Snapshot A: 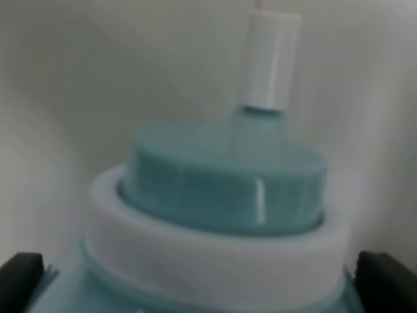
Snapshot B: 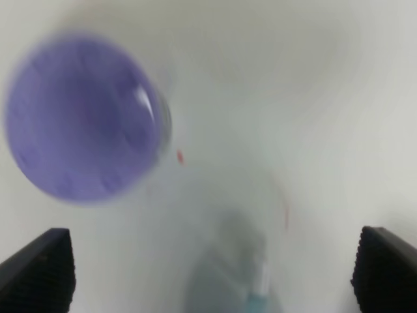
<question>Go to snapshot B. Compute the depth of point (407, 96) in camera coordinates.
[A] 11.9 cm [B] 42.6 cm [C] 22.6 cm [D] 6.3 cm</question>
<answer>C</answer>
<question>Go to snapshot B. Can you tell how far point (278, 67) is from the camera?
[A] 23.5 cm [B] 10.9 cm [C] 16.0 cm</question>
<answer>A</answer>
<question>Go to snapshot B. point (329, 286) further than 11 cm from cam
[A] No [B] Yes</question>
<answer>B</answer>
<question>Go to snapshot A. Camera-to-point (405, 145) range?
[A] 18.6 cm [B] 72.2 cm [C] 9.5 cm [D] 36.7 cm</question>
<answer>A</answer>
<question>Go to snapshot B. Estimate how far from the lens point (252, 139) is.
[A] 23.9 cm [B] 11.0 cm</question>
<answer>A</answer>
